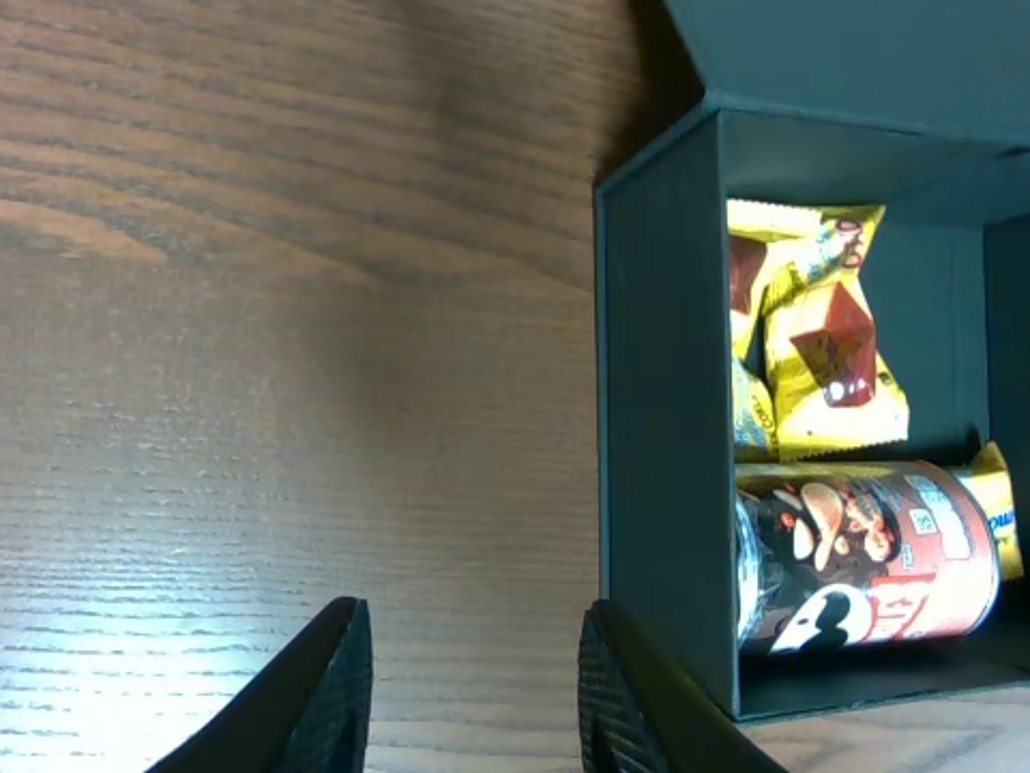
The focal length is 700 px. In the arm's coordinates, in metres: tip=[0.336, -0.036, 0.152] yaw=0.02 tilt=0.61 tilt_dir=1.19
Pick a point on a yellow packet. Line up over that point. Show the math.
Yellow packet: pixel (983, 475)
Where the gripper would land: (351, 521)
Offset right in the image ≈ 0.257 m
Offset up in the image ≈ 0.017 m
Image right, in the arm's axes = (cos(yaw), sin(yaw)) = (cos(0.02), sin(0.02)) = (1.000, 0.020)
Image up, in the arm's axes = (-sin(yaw), cos(yaw)) = (-0.020, 1.000)
Move = offset right × image right + offset up × image up = 0.257 × (1.000, 0.020) + 0.017 × (-0.020, 1.000) = (0.257, 0.022) m
Target = tip + move = (0.336, -0.036) + (0.257, 0.022) = (0.593, -0.014) m
Length of the move = √(0.257² + 0.022²) = 0.258 m
Lined up before the move (within 0.02 m)? 0.258 ≥ 0.02, so no
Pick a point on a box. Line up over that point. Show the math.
Box: pixel (949, 108)
Where the gripper would land: (351, 521)
Offset right in the image ≈ 0.187 m
Offset up in the image ≈ 0.140 m
Image right, in the arm's axes = (cos(yaw), sin(yaw)) = (cos(0.02), sin(0.02)) = (1.000, 0.020)
Image up, in the arm's axes = (-sin(yaw), cos(yaw)) = (-0.020, 1.000)
Move = offset right × image right + offset up × image up = 0.187 × (1.000, 0.020) + 0.140 × (-0.020, 1.000) = (0.184, 0.144) m
Target = tip + move = (0.336, -0.036) + (0.184, 0.144) = (0.520, 0.108) m
Length of the move = √(0.184² + 0.144²) = 0.234 m
Lined up before the move (within 0.02 m)? 0.234 ≥ 0.02, so no
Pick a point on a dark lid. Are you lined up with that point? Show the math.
Dark lid: pixel (1020, 74)
Where the gripper would land: (351, 521)
Offset right in the image ≈ 0.233 m
Offset up in the image ≈ 0.165 m
Image right, in the arm's axes = (cos(yaw), sin(yaw)) = (cos(0.02), sin(0.02)) = (1.000, 0.020)
Image up, in the arm's axes = (-sin(yaw), cos(yaw)) = (-0.020, 1.000)
Move = offset right × image right + offset up × image up = 0.233 × (1.000, 0.020) + 0.165 × (-0.020, 1.000) = (0.230, 0.170) m
Target = tip + move = (0.336, -0.036) + (0.230, 0.170) = (0.566, 0.134) m
Length of the move = √(0.230² + 0.170²) = 0.286 m
Lined up (within 0.02 m)? 0.286 ≥ 0.02, so no
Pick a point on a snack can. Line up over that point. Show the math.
Snack can: pixel (867, 559)
Where the gripper would land: (351, 521)
Offset right in the image ≈ 0.154 m
Offset up in the image ≈ -0.008 m
Image right, in the arm's axes = (cos(yaw), sin(yaw)) = (cos(0.02), sin(0.02)) = (1.000, 0.020)
Image up, in the arm's axes = (-sin(yaw), cos(yaw)) = (-0.020, 1.000)
Move = offset right × image right + offset up × image up = 0.154 × (1.000, 0.020) + (-0.008) × (-0.020, 1.000) = (0.154, -0.005) m
Target = tip + move = (0.336, -0.036) + (0.154, -0.005) = (0.490, -0.041) m
Length of the move = √(0.154² + (-0.005)²) = 0.154 m
Lined up before the move (within 0.02 m)? 0.154 ≥ 0.02, so no
